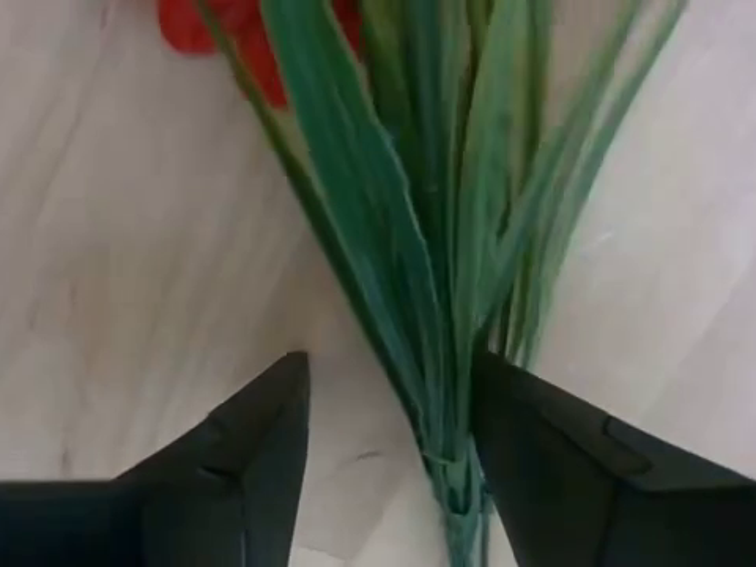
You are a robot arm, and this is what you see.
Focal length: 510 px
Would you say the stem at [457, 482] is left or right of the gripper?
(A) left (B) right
(B)

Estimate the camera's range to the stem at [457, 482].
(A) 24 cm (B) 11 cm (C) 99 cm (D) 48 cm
(B)

